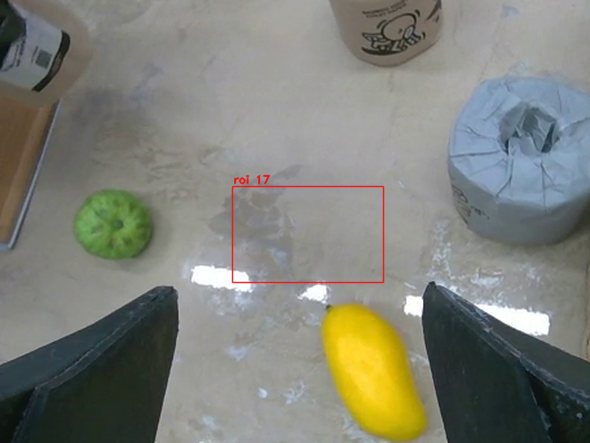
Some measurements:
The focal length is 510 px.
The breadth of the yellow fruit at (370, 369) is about 6.2 centimeters.
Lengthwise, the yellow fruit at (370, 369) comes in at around 11.4 centimeters.
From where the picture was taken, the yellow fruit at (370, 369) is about 39.8 centimeters away.
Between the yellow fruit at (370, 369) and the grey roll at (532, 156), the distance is 19.7 centimeters.
